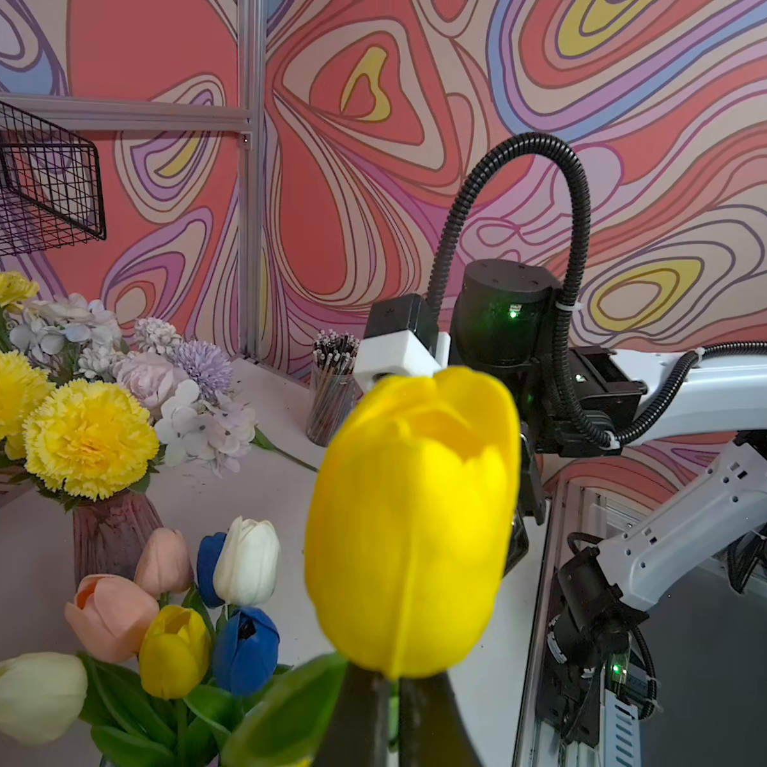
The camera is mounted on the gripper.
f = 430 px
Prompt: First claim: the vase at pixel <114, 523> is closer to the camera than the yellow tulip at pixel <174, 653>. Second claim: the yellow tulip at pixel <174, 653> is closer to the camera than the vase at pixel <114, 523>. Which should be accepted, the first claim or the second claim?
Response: the second claim

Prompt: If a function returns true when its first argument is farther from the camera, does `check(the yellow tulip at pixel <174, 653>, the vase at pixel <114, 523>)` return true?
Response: no

